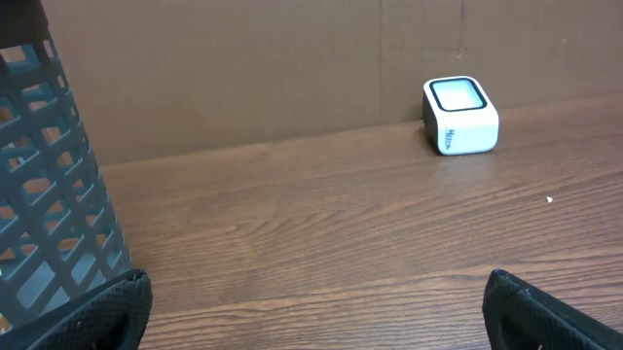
* **camera range to point [86, 283] (inches):** 8.9
* **front-most of point [498, 112], point [455, 217]:** point [455, 217]
* **camera-to-point [467, 313] distance (inches):** 3.5
